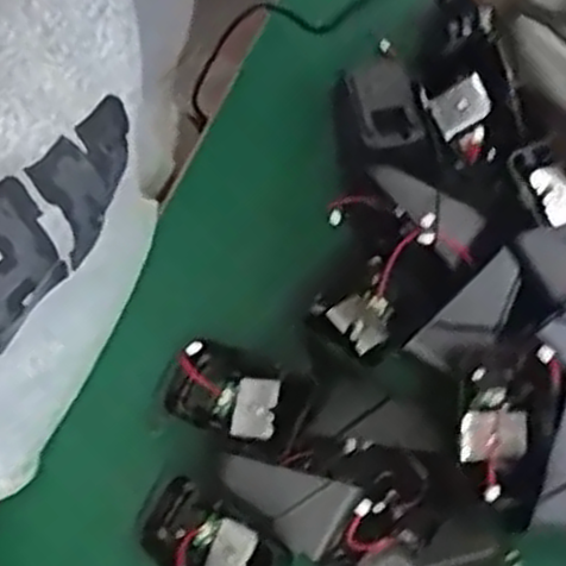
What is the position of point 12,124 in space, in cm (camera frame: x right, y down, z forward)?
(-8.1, -4.7, 26.4)

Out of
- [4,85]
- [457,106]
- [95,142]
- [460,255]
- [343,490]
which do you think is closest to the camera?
[4,85]

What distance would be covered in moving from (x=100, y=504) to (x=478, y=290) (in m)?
0.206

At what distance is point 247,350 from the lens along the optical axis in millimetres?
419

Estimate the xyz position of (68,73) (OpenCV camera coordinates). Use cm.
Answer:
(-6.7, -6.5, 27.6)

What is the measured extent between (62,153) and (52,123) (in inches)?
0.46

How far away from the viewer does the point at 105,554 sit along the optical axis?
1.353ft

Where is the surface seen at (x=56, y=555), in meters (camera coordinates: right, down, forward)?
(-0.110, 0.132, 0.410)

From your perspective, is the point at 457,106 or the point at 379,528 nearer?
the point at 379,528

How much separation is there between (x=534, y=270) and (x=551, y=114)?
0.095 metres

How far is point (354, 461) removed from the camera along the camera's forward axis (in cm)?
42.1

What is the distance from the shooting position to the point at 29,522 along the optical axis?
1.364 ft

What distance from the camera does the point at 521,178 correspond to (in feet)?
1.435

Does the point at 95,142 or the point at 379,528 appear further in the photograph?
the point at 379,528

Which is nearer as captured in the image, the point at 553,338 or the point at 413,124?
the point at 553,338

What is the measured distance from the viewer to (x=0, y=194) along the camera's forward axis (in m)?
0.274

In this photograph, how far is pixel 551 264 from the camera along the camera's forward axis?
420mm

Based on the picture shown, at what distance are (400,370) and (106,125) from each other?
0.628 ft

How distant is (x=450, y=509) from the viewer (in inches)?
15.17

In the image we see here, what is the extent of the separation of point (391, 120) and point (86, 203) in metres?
0.194

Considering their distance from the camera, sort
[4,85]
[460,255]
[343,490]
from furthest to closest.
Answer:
1. [460,255]
2. [343,490]
3. [4,85]

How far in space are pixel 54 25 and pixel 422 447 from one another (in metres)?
0.237

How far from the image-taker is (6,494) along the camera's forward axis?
0.413 metres
